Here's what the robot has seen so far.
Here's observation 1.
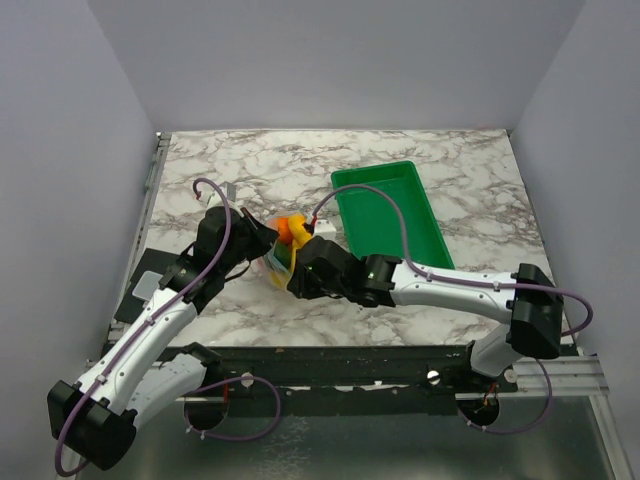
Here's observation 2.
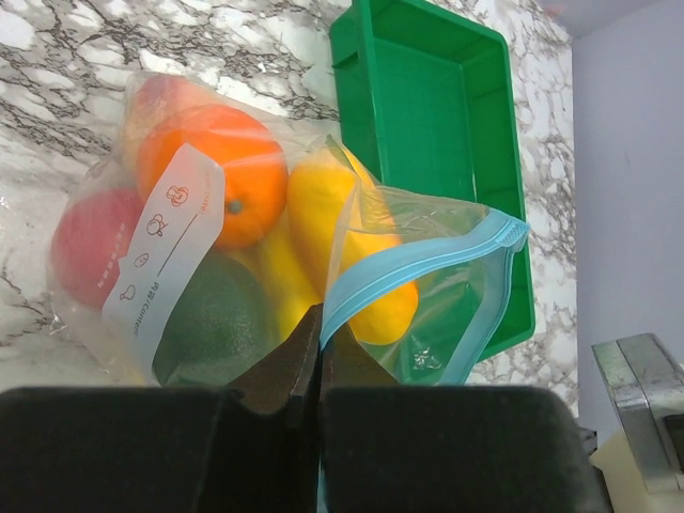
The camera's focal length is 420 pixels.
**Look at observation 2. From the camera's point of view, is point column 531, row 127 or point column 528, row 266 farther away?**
point column 531, row 127

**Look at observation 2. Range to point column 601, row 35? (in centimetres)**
77.6

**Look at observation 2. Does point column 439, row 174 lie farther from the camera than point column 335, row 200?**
yes

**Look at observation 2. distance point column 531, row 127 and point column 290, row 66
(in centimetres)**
45.8

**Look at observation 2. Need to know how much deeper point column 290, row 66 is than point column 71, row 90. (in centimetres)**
11.0

